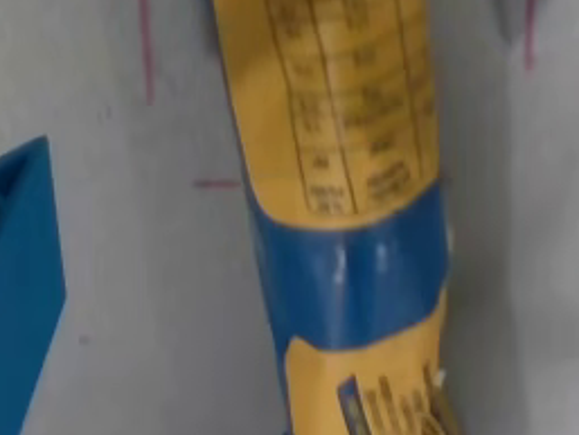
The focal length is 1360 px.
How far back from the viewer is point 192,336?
255 mm

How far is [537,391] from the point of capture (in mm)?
260

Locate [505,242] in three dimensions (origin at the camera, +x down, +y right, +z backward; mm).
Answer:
(5, 39, -246)

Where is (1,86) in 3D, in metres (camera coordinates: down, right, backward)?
(-0.022, -0.049, -0.233)

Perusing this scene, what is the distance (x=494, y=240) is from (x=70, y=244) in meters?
0.076

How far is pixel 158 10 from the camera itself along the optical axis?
22.6 centimetres

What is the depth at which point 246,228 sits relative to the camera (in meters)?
0.245

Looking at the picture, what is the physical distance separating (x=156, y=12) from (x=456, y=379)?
0.091 metres

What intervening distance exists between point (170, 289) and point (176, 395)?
0.023m

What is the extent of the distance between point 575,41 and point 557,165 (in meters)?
0.023

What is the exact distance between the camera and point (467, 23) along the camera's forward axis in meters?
0.227

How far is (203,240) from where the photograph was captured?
0.246 meters

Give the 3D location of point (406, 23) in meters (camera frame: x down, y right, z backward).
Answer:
(-0.028, 0.017, -0.195)

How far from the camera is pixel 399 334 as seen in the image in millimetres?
217

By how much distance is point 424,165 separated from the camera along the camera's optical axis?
208 mm

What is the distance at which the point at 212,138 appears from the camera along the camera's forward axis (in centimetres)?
23.7
